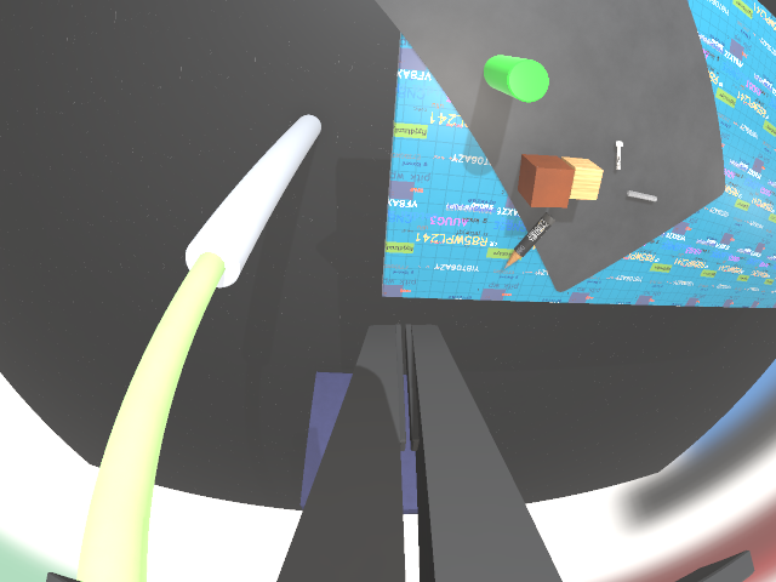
how much left or right till im lined up with the cube at (585, 178)
In millimeters, please. Answer: Estimate: 243 mm right.
Estimate how far the cylinder sits to the left or right of the gripper tips. In millimeters, please. Answer: Should be 117 mm right.
The marker is on the left or the right of the end effector? Answer: My answer: right.
Camera view: the block at (545, 181) left or right of the gripper? Answer: Going by the photo, right.
